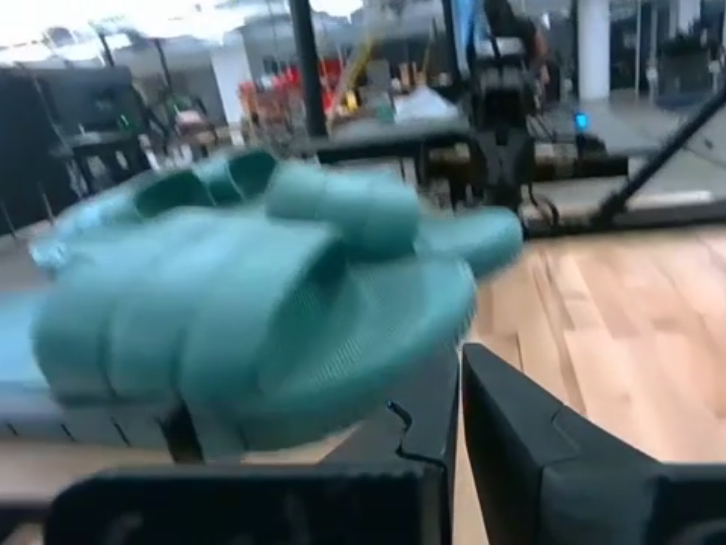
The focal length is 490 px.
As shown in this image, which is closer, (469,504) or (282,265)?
(282,265)

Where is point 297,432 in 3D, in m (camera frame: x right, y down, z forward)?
(-0.021, 0.052, 0.163)

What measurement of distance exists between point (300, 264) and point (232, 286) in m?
0.029

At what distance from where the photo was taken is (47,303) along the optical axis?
6.89 inches

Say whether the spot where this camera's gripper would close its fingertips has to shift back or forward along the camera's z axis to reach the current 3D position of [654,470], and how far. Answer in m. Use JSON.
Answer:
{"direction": "back", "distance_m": 0.074}

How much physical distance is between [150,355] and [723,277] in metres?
0.672

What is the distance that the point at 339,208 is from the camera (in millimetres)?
262

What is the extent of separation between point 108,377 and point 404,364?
98 mm

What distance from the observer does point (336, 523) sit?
3.7 cm

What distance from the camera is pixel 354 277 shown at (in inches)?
9.72

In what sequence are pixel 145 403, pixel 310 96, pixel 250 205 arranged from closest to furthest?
pixel 145 403 < pixel 250 205 < pixel 310 96

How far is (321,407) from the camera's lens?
0.161m

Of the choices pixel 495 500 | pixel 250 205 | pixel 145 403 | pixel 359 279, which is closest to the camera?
pixel 495 500

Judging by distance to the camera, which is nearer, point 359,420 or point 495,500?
point 495,500

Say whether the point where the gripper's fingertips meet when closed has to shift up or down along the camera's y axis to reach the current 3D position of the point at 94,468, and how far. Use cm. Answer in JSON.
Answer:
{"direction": "down", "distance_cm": 4.2}

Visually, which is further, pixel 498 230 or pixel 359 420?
pixel 498 230

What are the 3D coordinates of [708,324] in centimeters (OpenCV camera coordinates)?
(37.5, 5.7, 49.2)

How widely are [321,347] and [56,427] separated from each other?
0.311ft

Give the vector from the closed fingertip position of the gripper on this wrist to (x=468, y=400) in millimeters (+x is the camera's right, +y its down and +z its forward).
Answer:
(-2, 3, -19)

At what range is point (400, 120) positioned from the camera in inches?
58.02

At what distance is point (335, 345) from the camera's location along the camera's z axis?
0.189 m

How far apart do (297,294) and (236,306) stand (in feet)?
0.085

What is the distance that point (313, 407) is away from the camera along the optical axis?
160 millimetres

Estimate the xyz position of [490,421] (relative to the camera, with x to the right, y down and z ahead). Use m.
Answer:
(0.020, 0.024, 0.076)

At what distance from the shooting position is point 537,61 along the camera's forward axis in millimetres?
554

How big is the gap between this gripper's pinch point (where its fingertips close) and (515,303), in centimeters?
54.1

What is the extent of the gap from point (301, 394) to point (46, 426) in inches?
3.73
